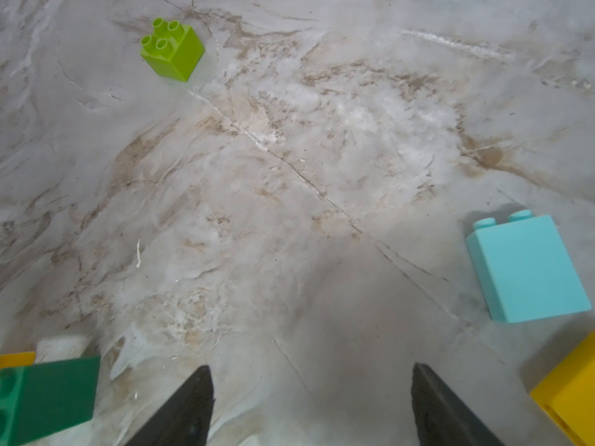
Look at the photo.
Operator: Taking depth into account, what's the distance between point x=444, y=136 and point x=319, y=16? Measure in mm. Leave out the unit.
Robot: 128
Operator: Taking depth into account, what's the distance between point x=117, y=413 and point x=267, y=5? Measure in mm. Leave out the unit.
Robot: 278
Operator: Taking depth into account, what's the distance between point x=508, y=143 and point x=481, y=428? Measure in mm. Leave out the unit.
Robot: 135
